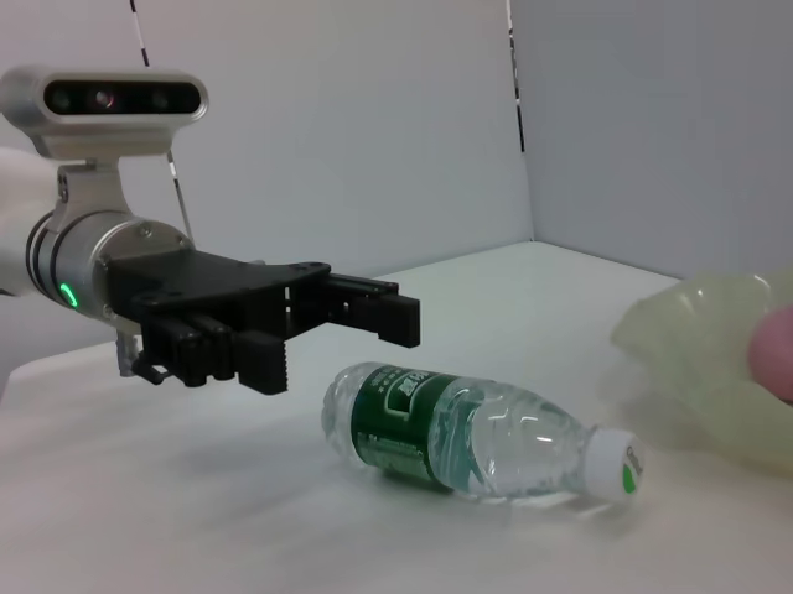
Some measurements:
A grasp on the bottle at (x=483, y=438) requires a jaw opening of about 5.7 centimeters.
